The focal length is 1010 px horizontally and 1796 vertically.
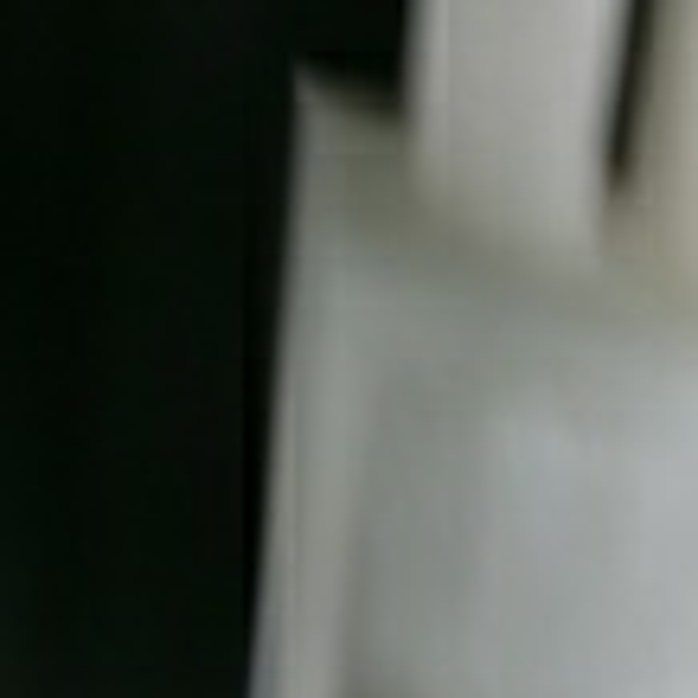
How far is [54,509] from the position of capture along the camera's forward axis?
10.1cm

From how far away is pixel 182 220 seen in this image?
97 millimetres

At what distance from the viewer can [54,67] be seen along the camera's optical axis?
0.093 metres

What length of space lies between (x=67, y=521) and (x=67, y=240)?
0.017m

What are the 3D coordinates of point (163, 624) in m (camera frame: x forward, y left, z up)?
(0.105, 0.020, -0.016)

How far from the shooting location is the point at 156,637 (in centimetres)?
10.6

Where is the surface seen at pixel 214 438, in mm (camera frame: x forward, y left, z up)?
(103, 14, -5)

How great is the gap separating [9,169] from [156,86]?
0.048 ft

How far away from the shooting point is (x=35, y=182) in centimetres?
9.5

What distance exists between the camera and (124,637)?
104 millimetres

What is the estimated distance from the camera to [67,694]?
105 mm

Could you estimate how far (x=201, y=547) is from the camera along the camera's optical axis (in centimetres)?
10.5

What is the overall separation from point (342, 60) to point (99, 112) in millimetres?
25

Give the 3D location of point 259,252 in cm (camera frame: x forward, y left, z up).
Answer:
(10.1, 0.9, 0.5)

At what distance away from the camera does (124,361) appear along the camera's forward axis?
0.099m
